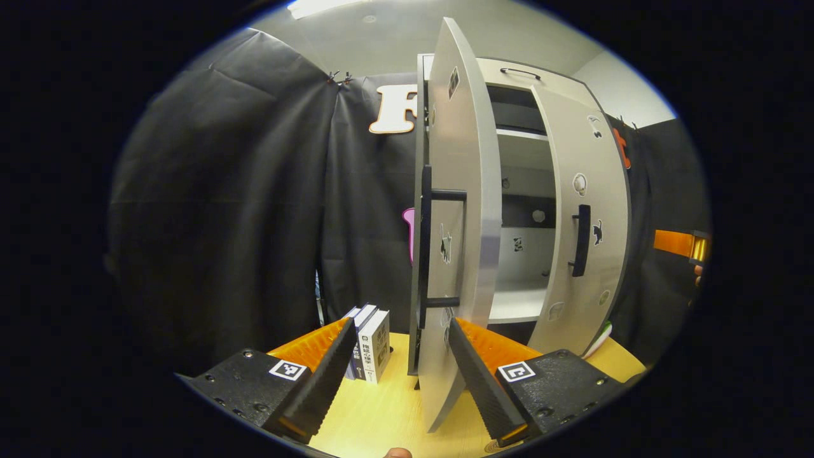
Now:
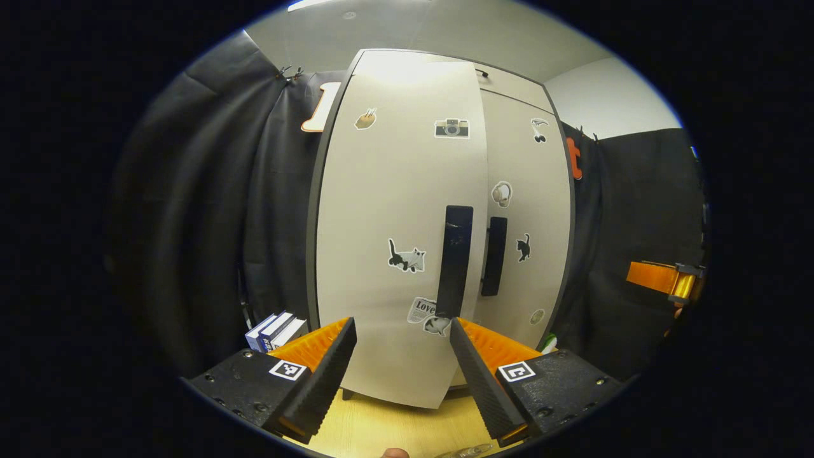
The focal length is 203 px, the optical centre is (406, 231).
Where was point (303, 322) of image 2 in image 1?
[386, 313]
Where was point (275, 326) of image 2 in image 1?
[362, 318]
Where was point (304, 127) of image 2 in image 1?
[372, 129]
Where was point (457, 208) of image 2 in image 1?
moved
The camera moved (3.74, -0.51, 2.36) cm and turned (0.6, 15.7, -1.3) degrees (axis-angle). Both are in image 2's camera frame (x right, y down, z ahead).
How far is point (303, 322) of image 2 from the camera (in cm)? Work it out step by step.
Same point in image 1: (386, 313)
Lens distortion: too large to triangulate
Depth ≈ 20.7 cm
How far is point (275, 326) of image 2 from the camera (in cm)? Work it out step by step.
Same point in image 1: (362, 318)
Lens distortion: too large to triangulate
Depth ≈ 16.3 cm
